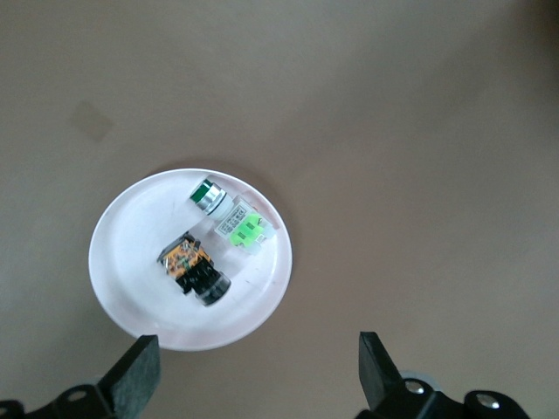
the small white plate span across - 18.7 centimetres.
the small white plate observed depth - 31.4 centimetres.
